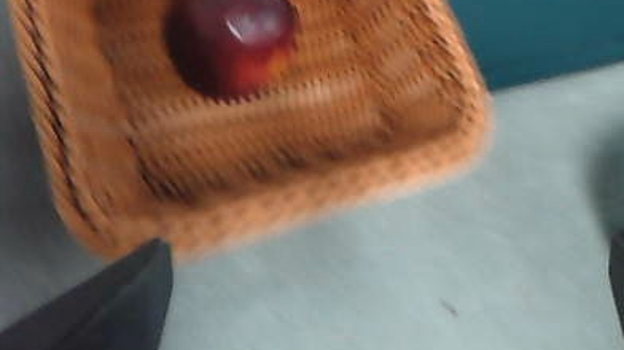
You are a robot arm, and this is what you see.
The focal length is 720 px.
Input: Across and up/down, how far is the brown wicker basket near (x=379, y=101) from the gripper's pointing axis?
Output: 9 mm to the left, then 77 mm down
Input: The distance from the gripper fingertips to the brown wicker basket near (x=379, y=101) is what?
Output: ~272 mm
